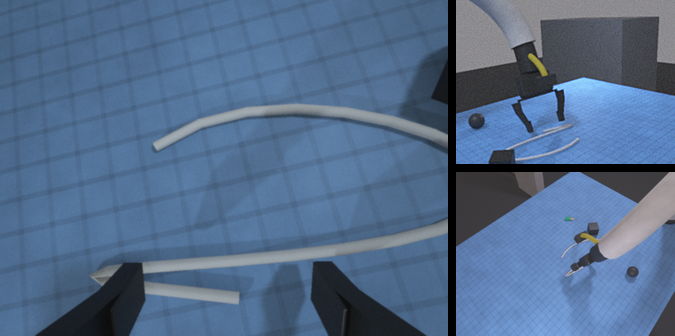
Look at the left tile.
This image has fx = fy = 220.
**Which of pixel [115, 88] and pixel [174, 319] is the camera farther from?**
pixel [115, 88]

**In this picture, how far from the camera is pixel [129, 183]? Measure in centimetres. Round it.**
14

**Compute the norm of the vector from pixel [129, 183] to pixel [174, 319]. Measure in centimetres. Round it.**
8

**Tell me the distance from the viewpoint to pixel [261, 334]. Measure in centimetres. Round it.**
12

